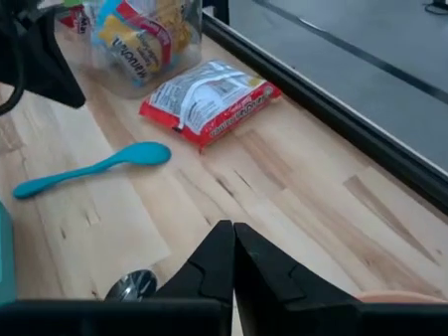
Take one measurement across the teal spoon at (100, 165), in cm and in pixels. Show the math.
Actual span ≈ 17.0 cm
Endpoints: (17, 186), (167, 149)
Span in pixels = √((167 − 17)² + (186 − 149)²) = 154 px
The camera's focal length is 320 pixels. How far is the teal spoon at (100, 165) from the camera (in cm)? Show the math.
Distance from the camera = focal length × actual span ÷ span in pixels = 320 × 17.0 ÷ 154 = 35.3 cm
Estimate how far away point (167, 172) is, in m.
0.353
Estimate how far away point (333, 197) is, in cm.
31.2
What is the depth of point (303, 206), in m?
0.309
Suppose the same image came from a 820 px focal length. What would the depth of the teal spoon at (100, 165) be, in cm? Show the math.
Distance from the camera = focal length × actual span ÷ span in pixels = 820 × 17.0 ÷ 154 = 90.5 cm
